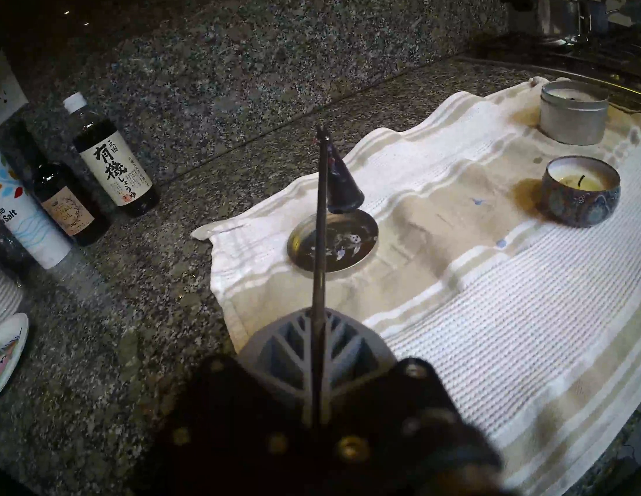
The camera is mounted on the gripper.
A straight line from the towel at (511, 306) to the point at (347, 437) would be 0.161 m long.
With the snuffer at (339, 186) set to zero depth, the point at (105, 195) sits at 0.260 m.
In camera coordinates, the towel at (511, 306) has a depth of 0.167 m.
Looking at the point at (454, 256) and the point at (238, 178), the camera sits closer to the point at (454, 256).
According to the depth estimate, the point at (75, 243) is 0.433 m from the camera.
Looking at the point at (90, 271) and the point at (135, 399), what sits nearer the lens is the point at (135, 399).
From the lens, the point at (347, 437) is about 0.054 m away.
